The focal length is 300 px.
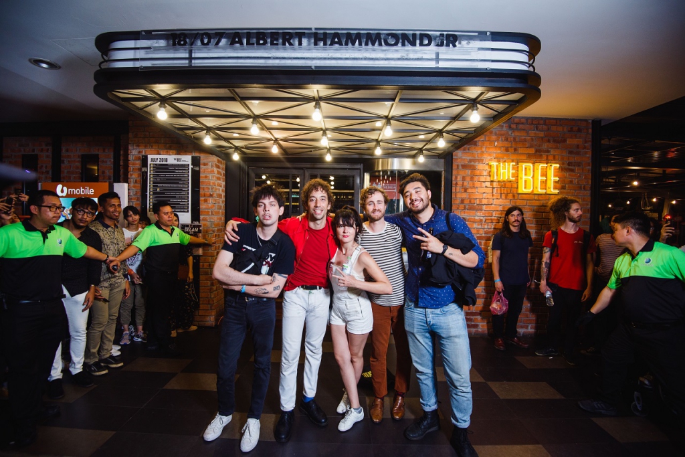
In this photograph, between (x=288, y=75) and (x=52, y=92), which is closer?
(x=288, y=75)

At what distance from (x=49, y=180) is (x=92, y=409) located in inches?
185

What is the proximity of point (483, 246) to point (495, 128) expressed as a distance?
1822 mm

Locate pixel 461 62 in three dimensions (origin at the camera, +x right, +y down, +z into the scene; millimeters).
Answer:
(957, -1337, 2457)

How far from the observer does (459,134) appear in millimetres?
3941

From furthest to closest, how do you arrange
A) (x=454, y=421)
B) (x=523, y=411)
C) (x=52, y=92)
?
(x=52, y=92) > (x=523, y=411) > (x=454, y=421)

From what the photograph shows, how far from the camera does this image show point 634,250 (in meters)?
2.59

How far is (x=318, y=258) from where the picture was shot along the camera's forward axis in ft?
8.22

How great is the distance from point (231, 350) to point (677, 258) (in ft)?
11.7

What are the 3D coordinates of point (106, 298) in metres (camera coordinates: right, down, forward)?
(-2.65, 0.79, 3.42)

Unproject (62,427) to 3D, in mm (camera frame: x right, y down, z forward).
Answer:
(-2285, 1622, 2488)

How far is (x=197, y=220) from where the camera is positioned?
487cm

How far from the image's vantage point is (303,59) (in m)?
2.46

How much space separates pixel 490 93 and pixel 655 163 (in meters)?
5.61

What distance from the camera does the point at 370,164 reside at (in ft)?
17.1

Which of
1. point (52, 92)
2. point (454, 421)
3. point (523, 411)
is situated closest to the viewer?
point (454, 421)

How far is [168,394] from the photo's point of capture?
2.97 m

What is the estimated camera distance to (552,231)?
4.17 meters

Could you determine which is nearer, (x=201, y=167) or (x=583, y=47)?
(x=583, y=47)

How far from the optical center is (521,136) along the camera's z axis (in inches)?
187

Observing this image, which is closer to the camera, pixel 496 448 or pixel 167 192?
pixel 496 448

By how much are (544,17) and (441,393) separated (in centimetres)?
356

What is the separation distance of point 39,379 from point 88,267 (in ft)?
3.56
